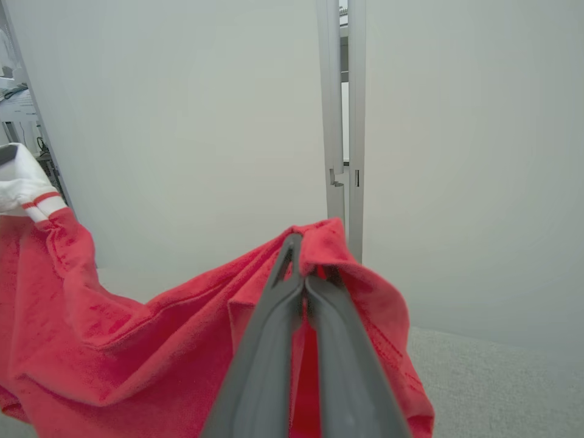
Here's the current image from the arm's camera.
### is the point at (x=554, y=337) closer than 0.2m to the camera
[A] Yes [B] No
B

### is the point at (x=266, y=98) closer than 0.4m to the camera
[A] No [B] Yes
A

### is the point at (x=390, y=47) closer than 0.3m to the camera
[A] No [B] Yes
A

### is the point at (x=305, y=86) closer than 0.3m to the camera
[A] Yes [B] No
B

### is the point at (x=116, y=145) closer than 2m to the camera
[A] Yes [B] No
A

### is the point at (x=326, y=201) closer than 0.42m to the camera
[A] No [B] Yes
A

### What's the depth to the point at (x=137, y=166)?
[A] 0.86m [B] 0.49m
A

